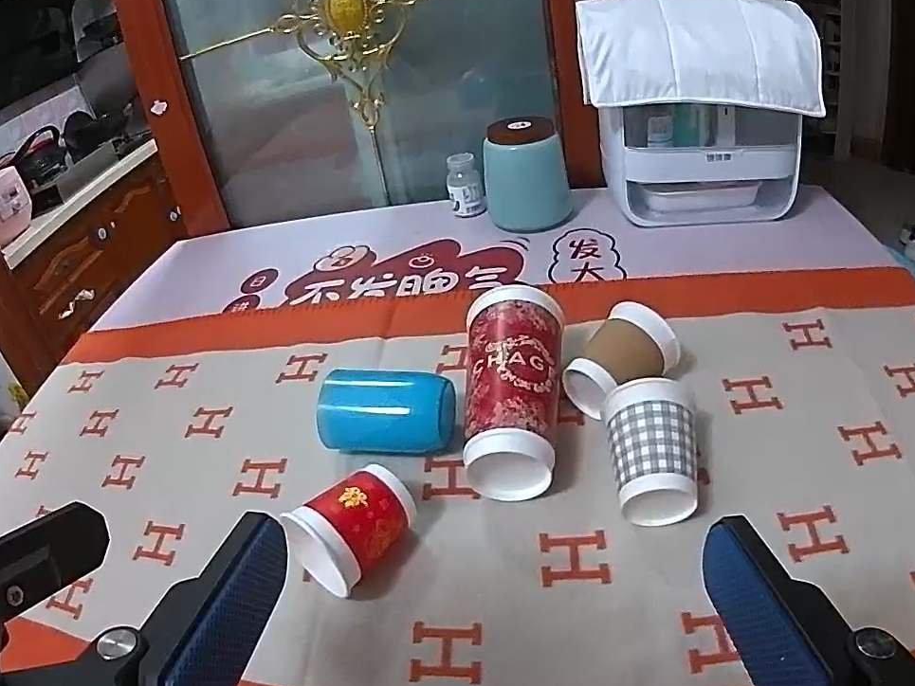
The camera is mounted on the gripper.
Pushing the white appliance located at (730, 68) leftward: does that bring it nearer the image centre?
yes
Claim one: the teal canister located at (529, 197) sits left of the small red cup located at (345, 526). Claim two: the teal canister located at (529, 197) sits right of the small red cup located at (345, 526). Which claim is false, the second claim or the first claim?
the first claim
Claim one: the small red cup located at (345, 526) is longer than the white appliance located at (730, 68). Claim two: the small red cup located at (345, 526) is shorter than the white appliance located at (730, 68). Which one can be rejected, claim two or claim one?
claim one
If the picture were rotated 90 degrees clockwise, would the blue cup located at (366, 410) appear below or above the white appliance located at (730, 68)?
above
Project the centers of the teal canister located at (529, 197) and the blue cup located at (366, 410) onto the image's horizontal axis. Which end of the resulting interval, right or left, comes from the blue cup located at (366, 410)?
left
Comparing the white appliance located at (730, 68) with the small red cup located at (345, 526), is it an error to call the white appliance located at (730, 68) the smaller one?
yes
